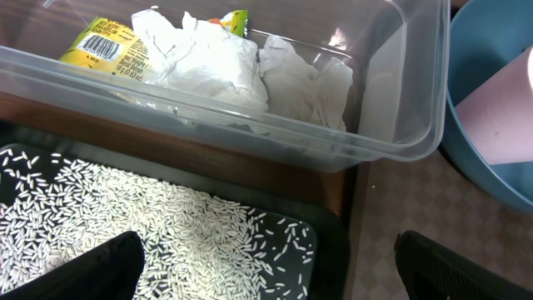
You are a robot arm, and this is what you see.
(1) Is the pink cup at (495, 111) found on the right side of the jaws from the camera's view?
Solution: yes
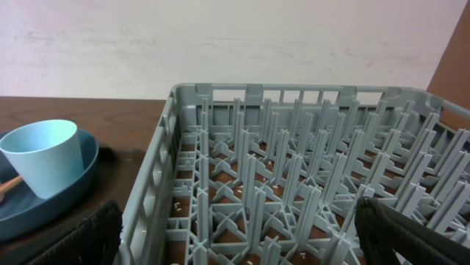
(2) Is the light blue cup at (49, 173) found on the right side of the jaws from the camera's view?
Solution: no
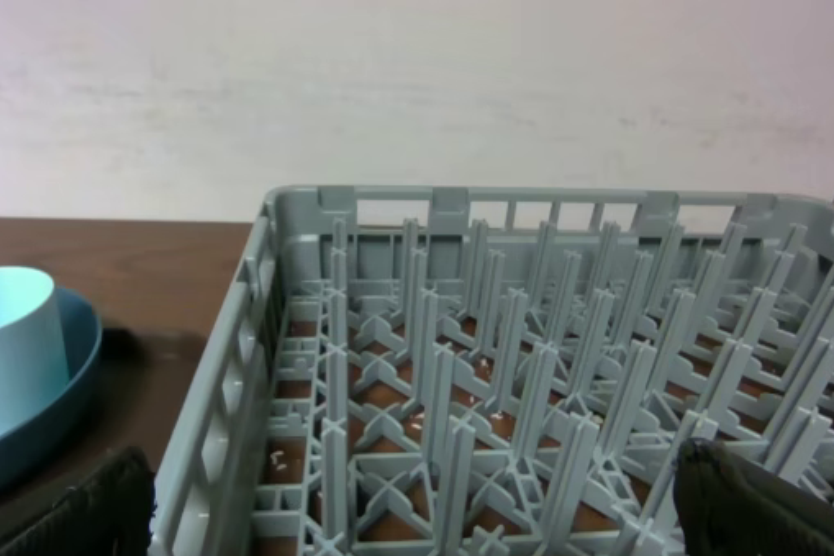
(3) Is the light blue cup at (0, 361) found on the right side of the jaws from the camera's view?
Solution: no
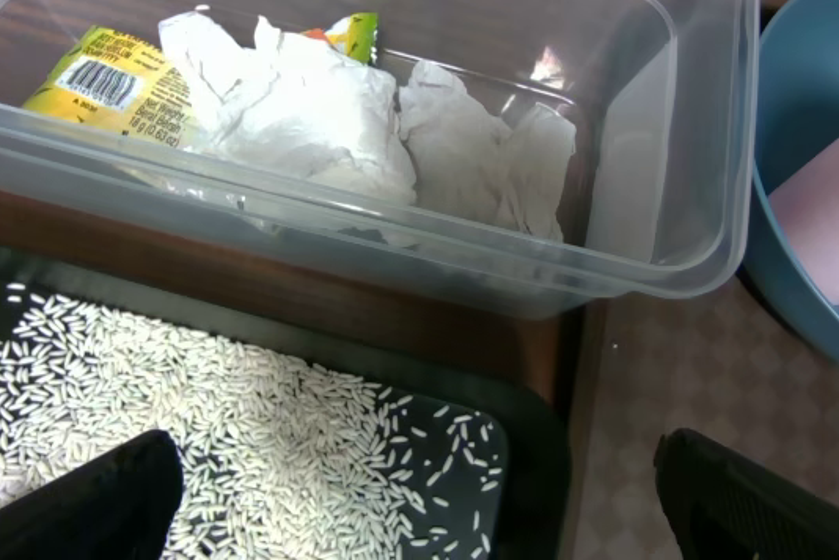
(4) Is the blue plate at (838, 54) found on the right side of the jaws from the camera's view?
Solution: yes
